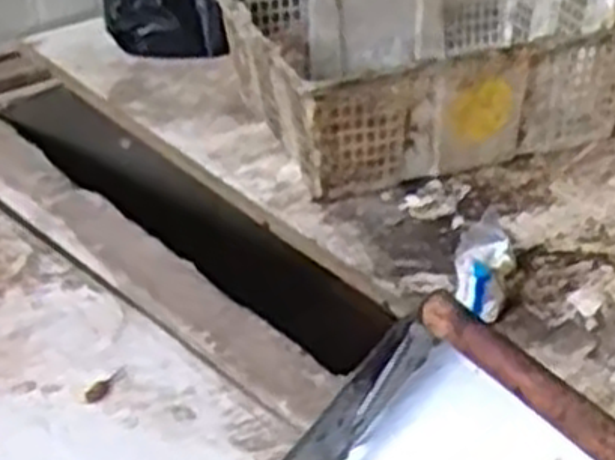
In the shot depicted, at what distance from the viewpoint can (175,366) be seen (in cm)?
112.0

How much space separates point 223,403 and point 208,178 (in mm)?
399

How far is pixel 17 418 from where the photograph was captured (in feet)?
3.489

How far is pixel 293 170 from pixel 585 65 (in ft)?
1.267

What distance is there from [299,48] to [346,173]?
0.310 metres

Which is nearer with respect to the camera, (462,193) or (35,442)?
(35,442)

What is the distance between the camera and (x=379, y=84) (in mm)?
1242

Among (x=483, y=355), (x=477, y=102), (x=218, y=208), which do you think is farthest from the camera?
(x=218, y=208)

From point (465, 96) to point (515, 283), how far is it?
10.54 inches

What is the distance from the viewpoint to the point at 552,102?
53.40 inches

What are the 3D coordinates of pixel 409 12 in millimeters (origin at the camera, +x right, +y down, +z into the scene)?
(147, -307, 1571)

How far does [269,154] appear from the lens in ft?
4.585

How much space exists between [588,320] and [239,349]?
0.364 metres

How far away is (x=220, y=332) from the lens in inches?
45.67

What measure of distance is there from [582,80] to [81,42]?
2.432 ft

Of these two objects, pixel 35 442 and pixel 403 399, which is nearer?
pixel 403 399

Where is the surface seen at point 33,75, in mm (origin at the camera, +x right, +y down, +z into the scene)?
(-383, -215, 1646)

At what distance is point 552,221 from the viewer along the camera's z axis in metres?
1.259

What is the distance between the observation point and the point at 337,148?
50.16 inches

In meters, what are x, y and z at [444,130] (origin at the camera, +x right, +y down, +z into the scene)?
(0.166, -0.121, 1.316)

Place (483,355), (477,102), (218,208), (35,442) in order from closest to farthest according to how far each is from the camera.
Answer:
(483,355) → (35,442) → (477,102) → (218,208)

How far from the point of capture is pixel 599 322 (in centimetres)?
109.1

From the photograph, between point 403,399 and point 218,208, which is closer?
point 403,399
